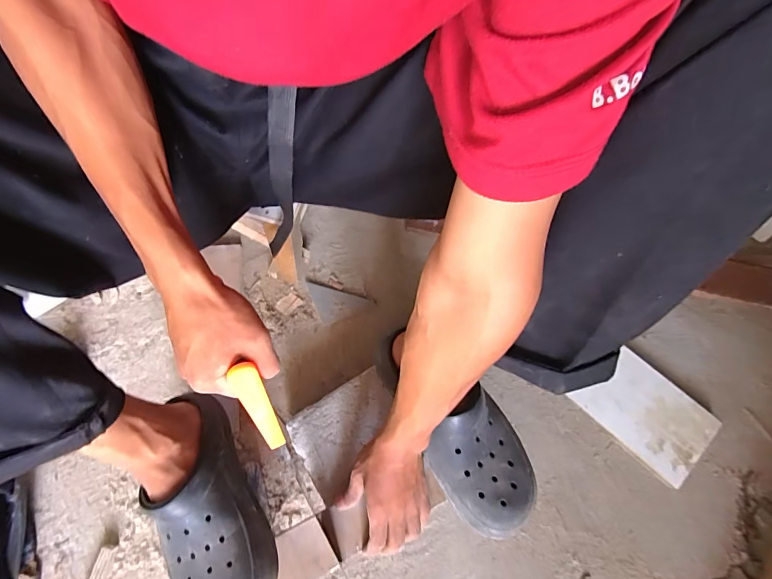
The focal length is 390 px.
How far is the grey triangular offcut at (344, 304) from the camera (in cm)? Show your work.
Edges: (306, 284), (373, 303)
True size ≈ 12.3 cm
Apparent size = sqrt((373 - 306)^2 + (303 - 284)^2) = 70 px
Depth = focal length * true size / apparent size = 390 * 12.3 / 70 = 68.5 cm
